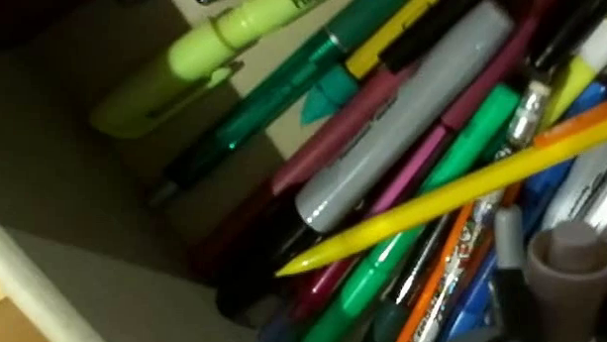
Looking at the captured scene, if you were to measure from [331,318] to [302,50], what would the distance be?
0.092 meters

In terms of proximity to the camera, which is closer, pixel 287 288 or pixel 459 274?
pixel 459 274

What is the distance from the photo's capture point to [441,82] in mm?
205

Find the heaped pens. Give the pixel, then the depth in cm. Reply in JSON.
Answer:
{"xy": [405, 118], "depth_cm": 21.1}

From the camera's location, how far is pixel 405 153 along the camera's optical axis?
8.96 inches

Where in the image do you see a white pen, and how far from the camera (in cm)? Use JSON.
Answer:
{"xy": [572, 307], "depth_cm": 14.4}

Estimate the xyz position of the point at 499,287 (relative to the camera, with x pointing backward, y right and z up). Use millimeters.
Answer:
(-150, 42, -25)

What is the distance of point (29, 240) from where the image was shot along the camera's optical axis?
19.8 cm

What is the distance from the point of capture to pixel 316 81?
0.231 m

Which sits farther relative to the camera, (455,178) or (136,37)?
(136,37)

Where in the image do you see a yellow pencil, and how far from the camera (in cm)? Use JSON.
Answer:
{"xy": [483, 181], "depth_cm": 21.2}

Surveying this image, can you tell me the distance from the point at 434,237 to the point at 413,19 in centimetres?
7.0

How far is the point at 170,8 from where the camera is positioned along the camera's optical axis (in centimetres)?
23.9

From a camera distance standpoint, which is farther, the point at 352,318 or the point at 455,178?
the point at 352,318

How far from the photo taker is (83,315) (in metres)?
0.199

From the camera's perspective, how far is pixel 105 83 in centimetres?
25.0

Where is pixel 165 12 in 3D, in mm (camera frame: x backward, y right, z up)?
(-239, -41, 48)

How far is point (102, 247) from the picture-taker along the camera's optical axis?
221 mm

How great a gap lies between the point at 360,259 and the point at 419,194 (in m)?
0.033

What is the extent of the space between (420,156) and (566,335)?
0.088 m

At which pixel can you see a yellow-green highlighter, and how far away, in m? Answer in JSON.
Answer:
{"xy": [287, 9], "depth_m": 0.221}

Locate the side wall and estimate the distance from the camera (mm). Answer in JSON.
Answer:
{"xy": [87, 277], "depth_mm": 208}
